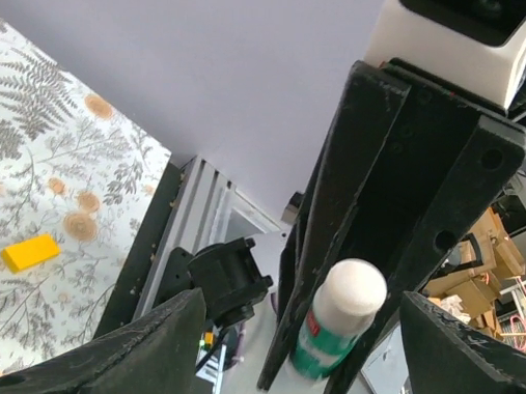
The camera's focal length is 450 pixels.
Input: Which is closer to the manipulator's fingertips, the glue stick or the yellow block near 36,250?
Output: the glue stick
